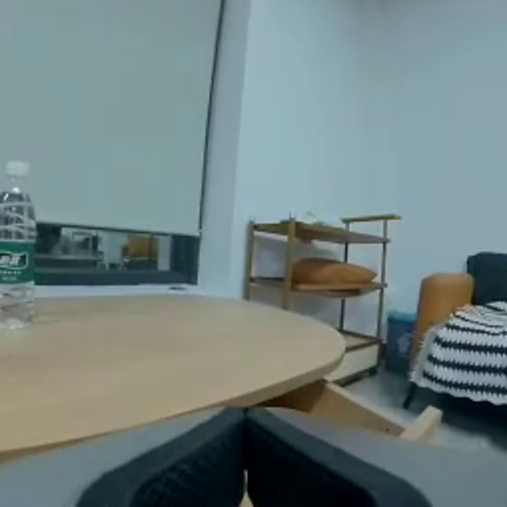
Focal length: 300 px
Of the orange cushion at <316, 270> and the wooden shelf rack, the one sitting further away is the wooden shelf rack.
